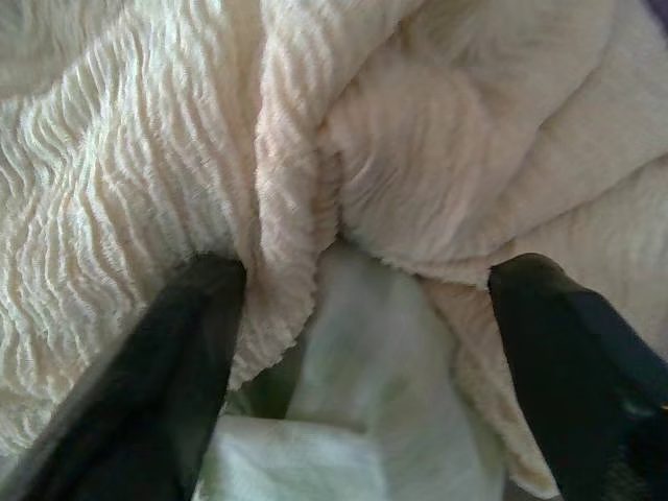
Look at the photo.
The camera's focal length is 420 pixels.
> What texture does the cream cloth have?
It has a crinkled texture with wavy ridges.
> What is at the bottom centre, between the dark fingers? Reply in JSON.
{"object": "pale green cloth"}
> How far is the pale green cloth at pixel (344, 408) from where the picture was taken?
3.9 inches from the camera.
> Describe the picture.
Two dark gripper fingers reach in over a crumpled cream-coloured cloth and a smoother pale green cloth.
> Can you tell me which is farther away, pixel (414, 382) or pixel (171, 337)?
That's pixel (414, 382).
